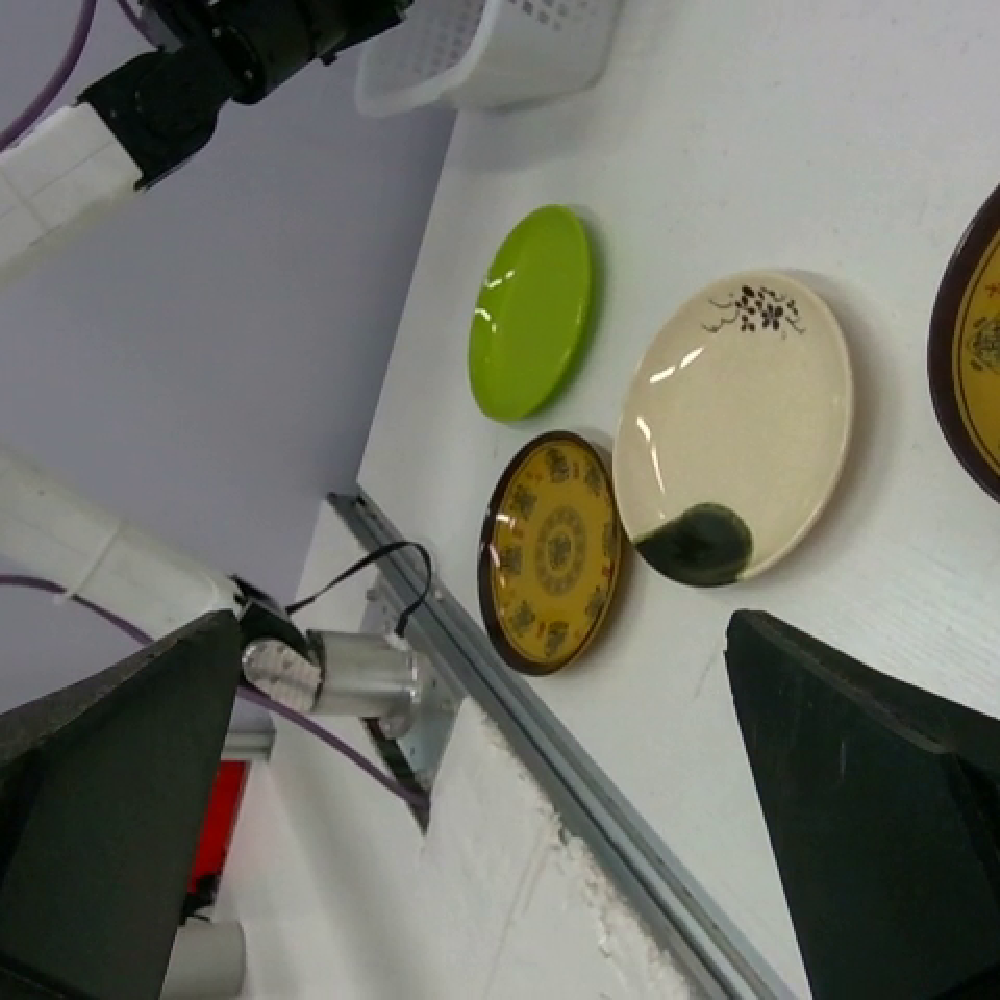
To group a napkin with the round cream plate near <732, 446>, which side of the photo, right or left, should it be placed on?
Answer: right
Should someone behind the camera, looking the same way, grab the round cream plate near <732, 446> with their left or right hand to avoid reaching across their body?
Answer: right
